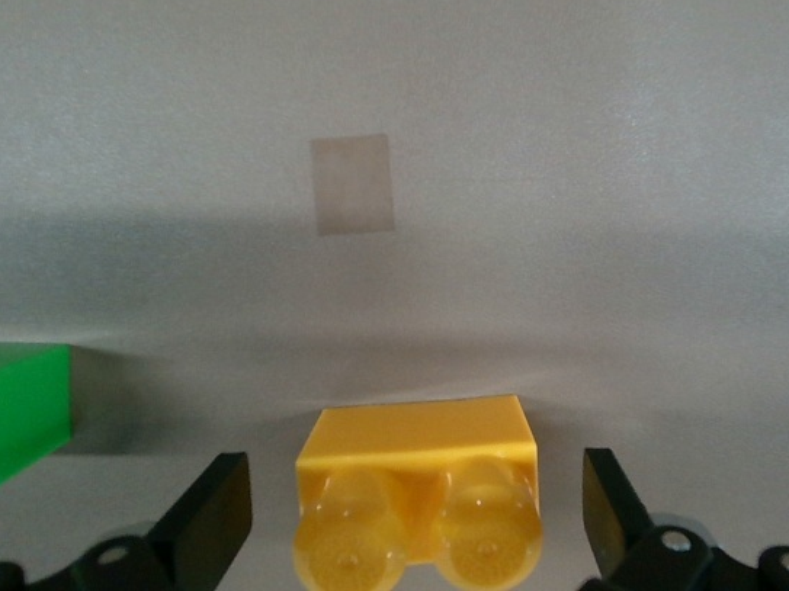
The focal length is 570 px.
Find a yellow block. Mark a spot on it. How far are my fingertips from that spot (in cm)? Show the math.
Where the fingertips would meet: at (419, 461), depth ≈ 16.4 cm
Yellow block: at (413, 482), depth ≈ 14.3 cm
Forward = object depth − fingertip depth = 14.3 − 16.4 = -2.1 cm
Right of the fingertips ≈ 0.0 cm
Down from the fingertips ≈ -0.2 cm
Distance = √(forward² + right² + down²) = √((-2.1)² + 0.0² + (-0.2)²) = 2.1 cm
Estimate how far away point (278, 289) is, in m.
0.173
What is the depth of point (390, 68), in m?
0.170
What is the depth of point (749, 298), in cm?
18.0
